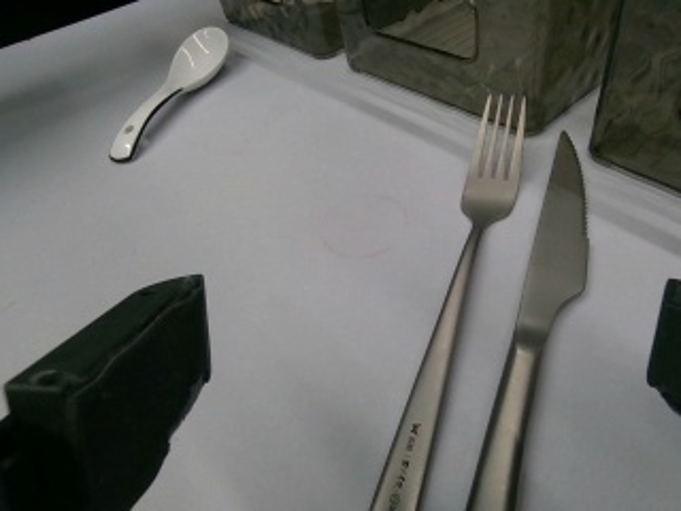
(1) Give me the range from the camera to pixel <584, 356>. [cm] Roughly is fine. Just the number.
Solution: 14
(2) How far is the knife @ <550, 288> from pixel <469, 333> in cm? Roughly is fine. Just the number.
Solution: 3
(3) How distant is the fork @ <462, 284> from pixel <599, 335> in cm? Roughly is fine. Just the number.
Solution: 5
